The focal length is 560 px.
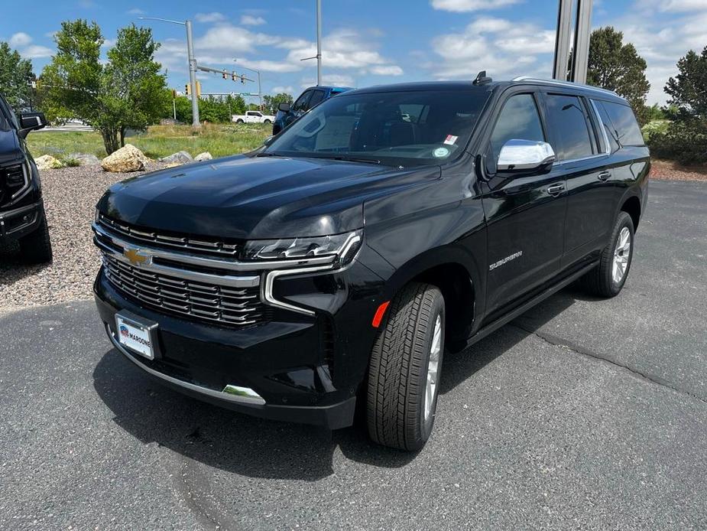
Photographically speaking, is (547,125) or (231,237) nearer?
(231,237)

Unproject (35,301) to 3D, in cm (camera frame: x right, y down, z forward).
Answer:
(-282, 31, 500)

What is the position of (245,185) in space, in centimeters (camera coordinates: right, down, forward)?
(-50, -37, 264)

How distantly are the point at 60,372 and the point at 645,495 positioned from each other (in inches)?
134

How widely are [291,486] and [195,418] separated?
81 cm

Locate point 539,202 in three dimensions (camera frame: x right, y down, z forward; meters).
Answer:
(1.15, -0.39, 3.48)

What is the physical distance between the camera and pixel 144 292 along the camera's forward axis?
2639 millimetres

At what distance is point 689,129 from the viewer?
17938mm

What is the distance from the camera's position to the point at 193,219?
2.33 m

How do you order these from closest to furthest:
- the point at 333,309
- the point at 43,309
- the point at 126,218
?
the point at 333,309, the point at 126,218, the point at 43,309

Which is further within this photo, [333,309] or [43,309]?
[43,309]

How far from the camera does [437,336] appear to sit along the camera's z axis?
2834 mm

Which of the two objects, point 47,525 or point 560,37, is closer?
point 47,525

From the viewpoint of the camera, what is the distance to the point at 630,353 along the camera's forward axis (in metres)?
4.03

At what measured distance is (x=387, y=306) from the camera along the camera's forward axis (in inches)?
94.6

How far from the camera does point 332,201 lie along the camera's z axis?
2381 millimetres

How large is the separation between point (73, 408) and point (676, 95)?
803 inches

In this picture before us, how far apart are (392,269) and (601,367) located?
220 centimetres

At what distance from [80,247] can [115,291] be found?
171 inches

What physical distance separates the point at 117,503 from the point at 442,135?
2.49m

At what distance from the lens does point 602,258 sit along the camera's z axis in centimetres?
488

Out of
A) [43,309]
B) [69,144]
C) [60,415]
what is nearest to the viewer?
[60,415]

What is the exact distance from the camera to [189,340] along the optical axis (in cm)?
237
